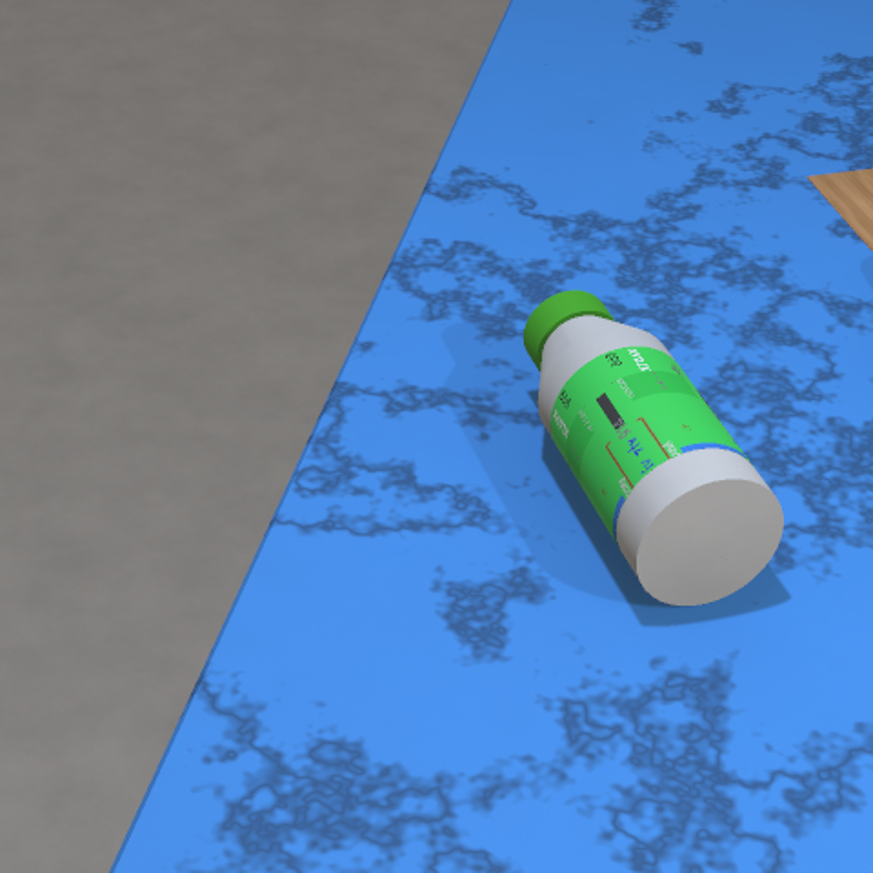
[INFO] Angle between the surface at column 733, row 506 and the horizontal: 90 deg
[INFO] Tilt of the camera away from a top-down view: 54 deg
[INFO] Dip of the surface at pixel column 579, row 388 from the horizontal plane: 48 deg
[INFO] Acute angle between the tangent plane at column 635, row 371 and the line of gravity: 86 deg
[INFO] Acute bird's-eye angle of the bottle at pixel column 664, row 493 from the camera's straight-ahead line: 18 deg
